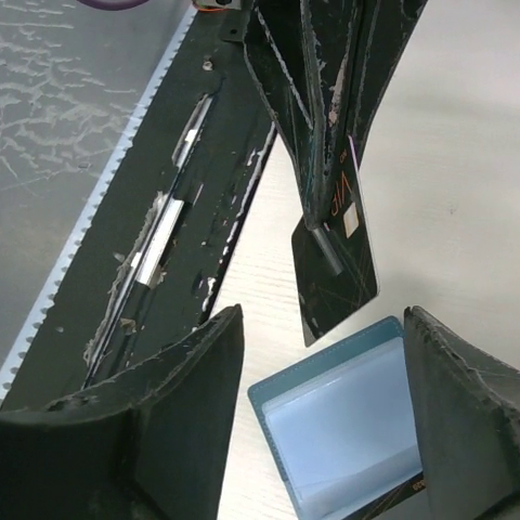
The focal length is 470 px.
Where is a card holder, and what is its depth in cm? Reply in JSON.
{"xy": [334, 403], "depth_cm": 27.6}
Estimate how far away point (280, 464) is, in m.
0.272
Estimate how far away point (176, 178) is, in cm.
36.0
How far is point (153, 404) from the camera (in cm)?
7.4
